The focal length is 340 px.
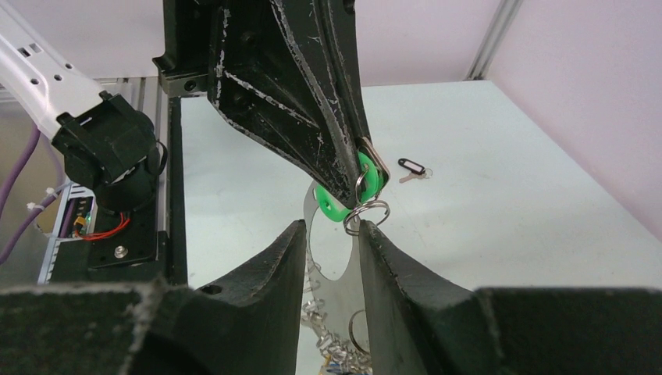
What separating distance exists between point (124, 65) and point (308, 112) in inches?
25.42

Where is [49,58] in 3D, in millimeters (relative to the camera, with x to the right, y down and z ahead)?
(-274, -125, 320)

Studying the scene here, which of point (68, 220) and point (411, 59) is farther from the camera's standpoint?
point (411, 59)

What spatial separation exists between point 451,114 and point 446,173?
0.609 ft

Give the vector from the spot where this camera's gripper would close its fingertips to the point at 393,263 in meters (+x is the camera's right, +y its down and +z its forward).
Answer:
(0.017, 0.004, -0.057)

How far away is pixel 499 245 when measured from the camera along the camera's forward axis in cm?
48.6

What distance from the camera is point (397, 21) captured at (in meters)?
0.707

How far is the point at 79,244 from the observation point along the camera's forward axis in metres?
0.396

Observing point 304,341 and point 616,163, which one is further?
point 616,163

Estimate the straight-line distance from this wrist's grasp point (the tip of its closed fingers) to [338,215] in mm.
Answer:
14

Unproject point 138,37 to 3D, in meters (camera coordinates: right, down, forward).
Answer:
(-0.347, -0.268, 0.592)

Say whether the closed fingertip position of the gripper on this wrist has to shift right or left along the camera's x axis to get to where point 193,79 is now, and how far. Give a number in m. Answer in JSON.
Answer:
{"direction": "left", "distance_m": 0.063}

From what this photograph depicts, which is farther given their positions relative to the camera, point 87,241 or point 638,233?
point 638,233

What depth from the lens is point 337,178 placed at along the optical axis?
145 mm

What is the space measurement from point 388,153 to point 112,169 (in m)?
0.409

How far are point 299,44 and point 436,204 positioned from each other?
0.444m

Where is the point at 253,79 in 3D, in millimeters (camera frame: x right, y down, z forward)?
(-36, -49, 150)

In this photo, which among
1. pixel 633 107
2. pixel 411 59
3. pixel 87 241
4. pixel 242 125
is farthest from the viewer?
pixel 411 59

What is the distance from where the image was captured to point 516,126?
0.695m

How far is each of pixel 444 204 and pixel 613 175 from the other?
13.19 inches

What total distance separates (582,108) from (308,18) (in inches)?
27.56

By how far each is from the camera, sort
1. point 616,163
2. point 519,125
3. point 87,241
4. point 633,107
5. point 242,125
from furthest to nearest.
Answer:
point 519,125 → point 616,163 → point 633,107 → point 87,241 → point 242,125

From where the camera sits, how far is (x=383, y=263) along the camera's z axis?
0.093m

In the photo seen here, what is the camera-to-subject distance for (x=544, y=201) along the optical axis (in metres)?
0.559

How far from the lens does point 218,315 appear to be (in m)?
0.044

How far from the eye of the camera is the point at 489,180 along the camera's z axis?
1.892ft

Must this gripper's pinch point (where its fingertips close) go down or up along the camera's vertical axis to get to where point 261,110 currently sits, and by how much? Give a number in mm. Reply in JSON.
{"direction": "up", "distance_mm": 54}
